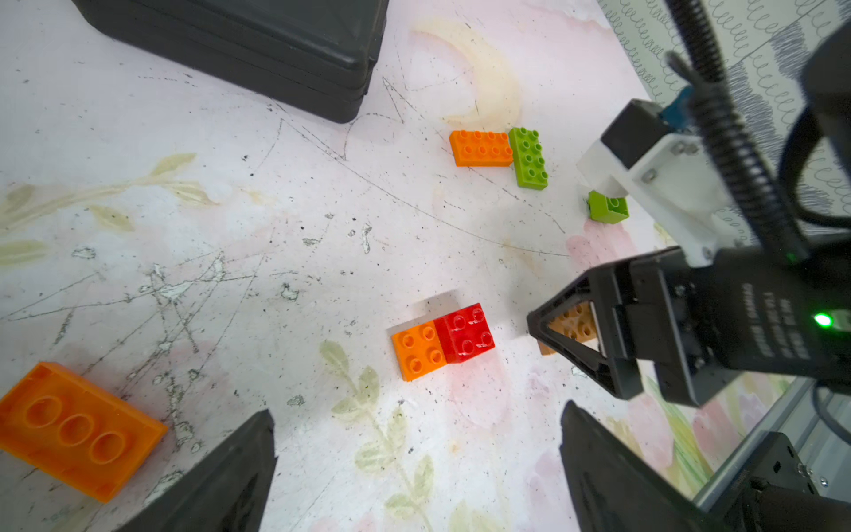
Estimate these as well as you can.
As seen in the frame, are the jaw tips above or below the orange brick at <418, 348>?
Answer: below
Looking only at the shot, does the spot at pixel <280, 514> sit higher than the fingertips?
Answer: no
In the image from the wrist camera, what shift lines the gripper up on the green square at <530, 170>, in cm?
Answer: right: 11.4, then up: 2.5
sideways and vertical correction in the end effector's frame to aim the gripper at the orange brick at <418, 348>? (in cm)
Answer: left: 0.1, then down: 6.1
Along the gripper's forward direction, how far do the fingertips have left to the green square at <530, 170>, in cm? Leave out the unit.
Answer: 24.9
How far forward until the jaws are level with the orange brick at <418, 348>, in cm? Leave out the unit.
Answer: 10.0
